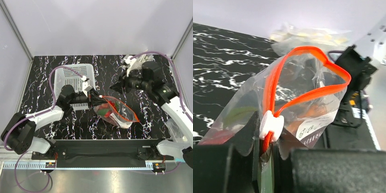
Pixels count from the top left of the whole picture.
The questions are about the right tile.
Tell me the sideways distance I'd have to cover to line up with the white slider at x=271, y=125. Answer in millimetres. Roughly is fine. right by 3 mm
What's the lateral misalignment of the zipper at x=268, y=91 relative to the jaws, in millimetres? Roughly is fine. right by 1 mm
